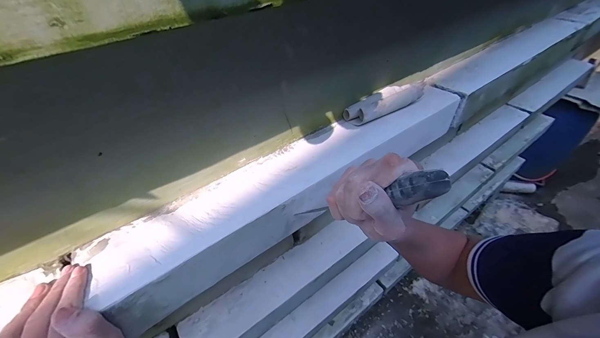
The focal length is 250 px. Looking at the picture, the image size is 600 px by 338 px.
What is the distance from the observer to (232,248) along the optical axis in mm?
292

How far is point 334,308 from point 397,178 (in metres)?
0.708

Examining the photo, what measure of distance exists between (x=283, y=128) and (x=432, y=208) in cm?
80.6

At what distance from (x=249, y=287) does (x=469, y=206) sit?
1.212 metres

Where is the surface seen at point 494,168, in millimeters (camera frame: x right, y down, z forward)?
(834, -1, 1090)

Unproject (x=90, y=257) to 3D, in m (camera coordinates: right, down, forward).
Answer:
(-0.222, 0.094, 0.270)

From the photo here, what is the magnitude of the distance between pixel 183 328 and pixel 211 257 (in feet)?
0.947

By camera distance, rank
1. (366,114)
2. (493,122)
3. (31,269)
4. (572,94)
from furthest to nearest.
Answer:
1. (572,94)
2. (493,122)
3. (366,114)
4. (31,269)

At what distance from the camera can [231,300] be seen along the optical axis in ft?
1.630

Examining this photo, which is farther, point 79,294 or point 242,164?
point 242,164

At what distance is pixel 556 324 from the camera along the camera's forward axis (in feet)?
0.713

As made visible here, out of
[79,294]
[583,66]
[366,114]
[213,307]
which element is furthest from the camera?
[583,66]

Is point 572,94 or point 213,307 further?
point 572,94

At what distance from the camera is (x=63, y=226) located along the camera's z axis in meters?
0.260

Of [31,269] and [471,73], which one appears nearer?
[31,269]

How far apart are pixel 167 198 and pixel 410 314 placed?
5.006ft

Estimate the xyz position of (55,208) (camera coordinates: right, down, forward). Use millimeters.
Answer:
(-234, 37, 244)

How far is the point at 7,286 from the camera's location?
0.250m

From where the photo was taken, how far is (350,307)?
0.969m

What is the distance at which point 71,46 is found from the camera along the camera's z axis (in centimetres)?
12.2

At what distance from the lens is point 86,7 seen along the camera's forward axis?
0.387 ft

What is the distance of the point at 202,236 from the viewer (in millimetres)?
281

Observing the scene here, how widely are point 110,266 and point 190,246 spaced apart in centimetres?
7.9
